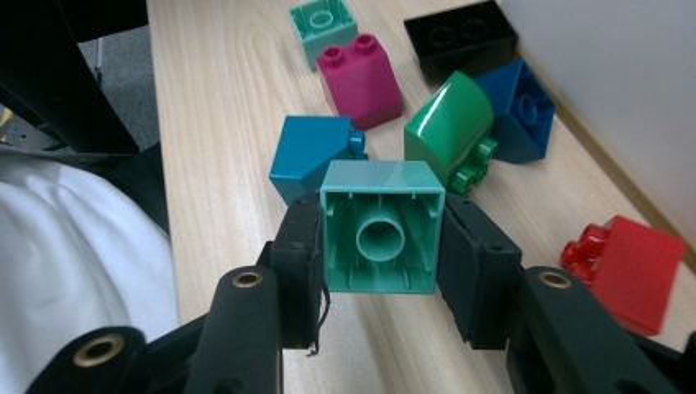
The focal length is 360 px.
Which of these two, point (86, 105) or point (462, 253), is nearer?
point (462, 253)

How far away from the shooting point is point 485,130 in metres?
0.14

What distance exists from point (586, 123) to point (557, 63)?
0.03 metres

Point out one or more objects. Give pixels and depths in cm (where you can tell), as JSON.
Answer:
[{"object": "small mint block", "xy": [325, 27], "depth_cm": 19.4}, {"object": "magenta block", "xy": [365, 79], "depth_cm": 16.7}, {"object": "green curved block", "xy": [450, 128], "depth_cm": 12.3}, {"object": "dark blue block", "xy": [516, 112], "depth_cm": 14.9}, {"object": "mint-green block", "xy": [381, 238]}, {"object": "black block", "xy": [462, 38], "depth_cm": 17.7}]

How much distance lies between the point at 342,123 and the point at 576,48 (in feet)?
0.32

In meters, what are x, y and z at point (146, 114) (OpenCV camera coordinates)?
(-0.639, -0.264, 1.132)

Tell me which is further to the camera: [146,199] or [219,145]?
[146,199]

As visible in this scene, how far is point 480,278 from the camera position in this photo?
0.07 metres

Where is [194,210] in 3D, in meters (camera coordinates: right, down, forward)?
(-0.075, 0.007, 0.175)

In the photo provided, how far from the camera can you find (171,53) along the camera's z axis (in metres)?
0.24

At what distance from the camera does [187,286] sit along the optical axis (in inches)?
6.16

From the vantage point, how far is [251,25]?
0.24m

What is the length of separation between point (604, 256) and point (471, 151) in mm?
55

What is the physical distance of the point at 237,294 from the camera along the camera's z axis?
6.4cm

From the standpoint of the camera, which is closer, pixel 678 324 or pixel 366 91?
pixel 678 324

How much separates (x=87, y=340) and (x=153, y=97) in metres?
1.30

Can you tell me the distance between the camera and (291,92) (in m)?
0.20

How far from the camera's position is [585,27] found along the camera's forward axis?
13.4 centimetres
